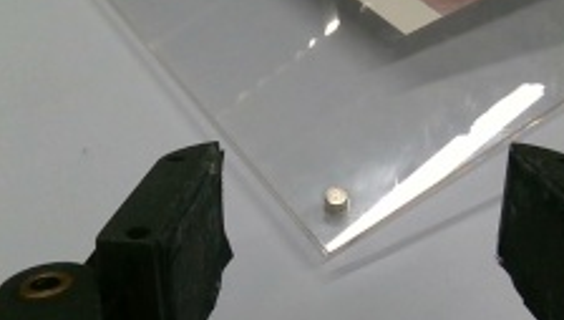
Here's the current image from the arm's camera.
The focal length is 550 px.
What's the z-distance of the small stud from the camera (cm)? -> 19.4
